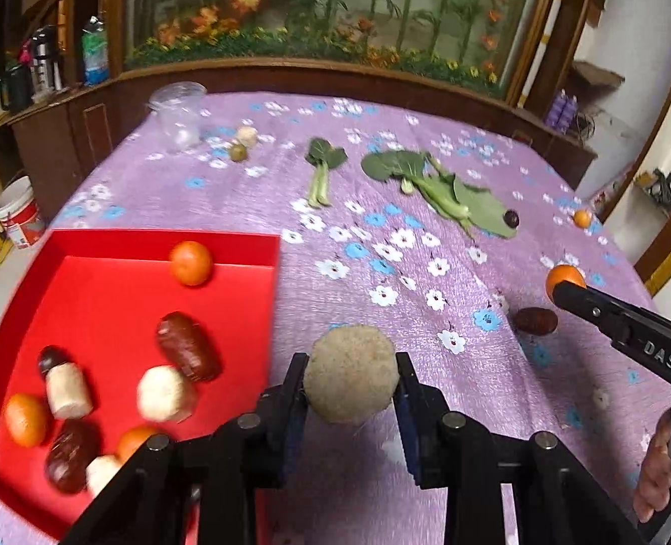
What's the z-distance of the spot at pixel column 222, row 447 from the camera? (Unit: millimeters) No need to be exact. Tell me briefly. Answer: Approximately 65 mm.
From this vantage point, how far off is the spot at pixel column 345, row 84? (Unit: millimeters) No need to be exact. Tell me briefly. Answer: 1071 mm from the camera.
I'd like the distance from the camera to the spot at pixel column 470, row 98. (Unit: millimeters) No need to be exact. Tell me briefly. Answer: Roughly 1124 mm from the viewpoint.
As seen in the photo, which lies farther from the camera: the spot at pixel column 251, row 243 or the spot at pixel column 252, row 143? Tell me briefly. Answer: The spot at pixel column 252, row 143.
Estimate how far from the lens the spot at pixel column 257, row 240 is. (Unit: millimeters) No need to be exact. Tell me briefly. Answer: Looks like 227 mm.
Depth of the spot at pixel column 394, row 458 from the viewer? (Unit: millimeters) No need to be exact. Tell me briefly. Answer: It's roughly 159 mm from the lens.
